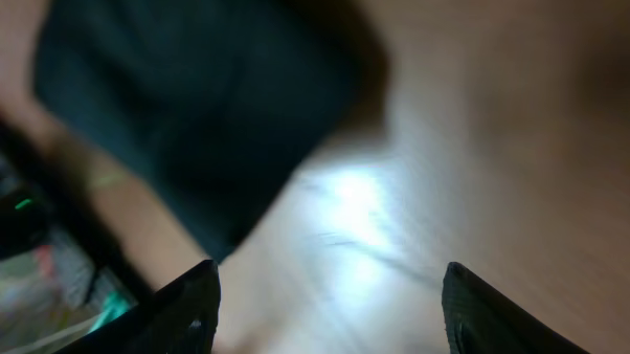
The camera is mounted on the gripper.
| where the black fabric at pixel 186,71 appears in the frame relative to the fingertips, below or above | Above. |
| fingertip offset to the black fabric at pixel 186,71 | Left by 3.6 inches, then up by 1.4 inches, then forward by 5.5 inches. |
